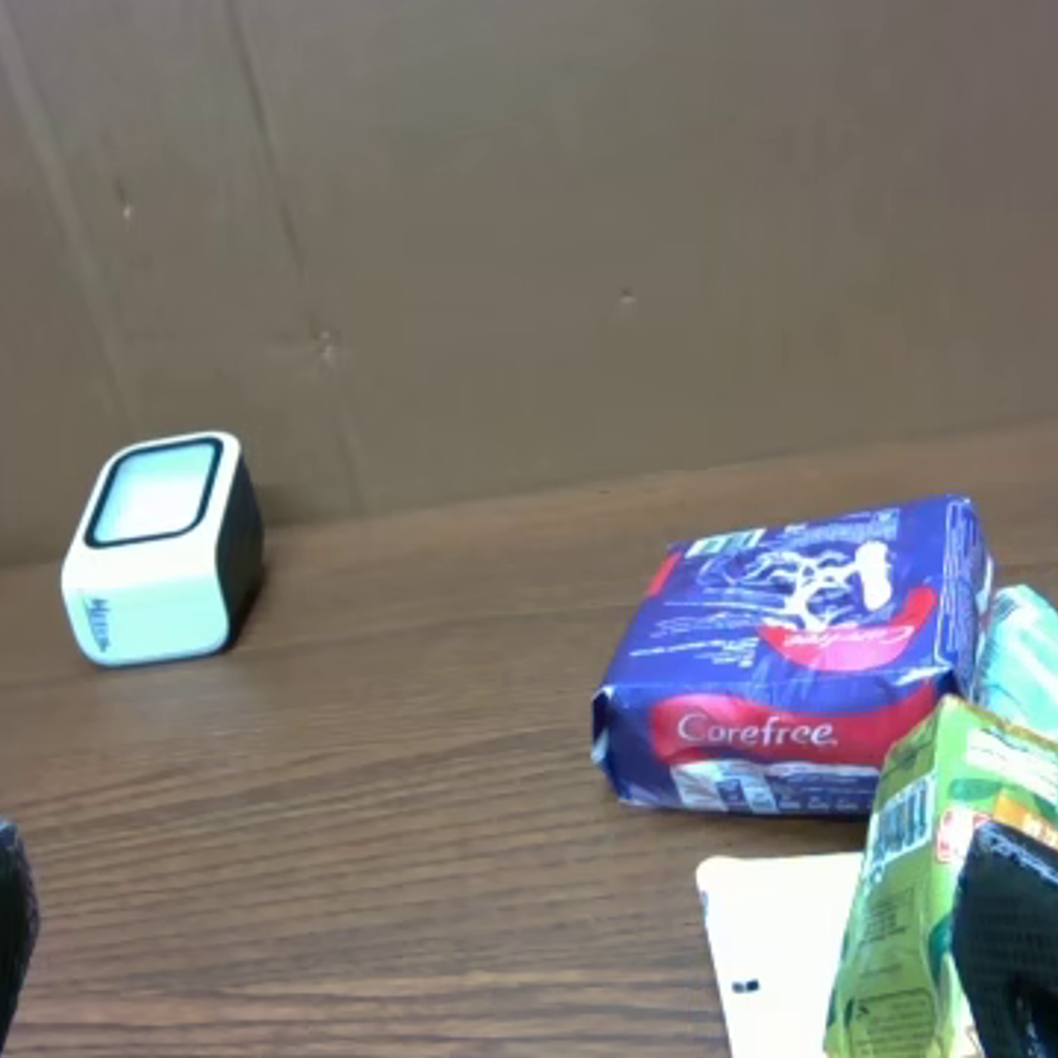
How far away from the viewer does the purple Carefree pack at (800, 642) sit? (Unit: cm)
31.9cm
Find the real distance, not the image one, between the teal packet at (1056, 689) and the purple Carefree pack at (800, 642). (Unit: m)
0.098m
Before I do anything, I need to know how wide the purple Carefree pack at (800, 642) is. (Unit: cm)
11.8cm
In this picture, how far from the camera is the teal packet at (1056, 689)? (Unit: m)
0.333m
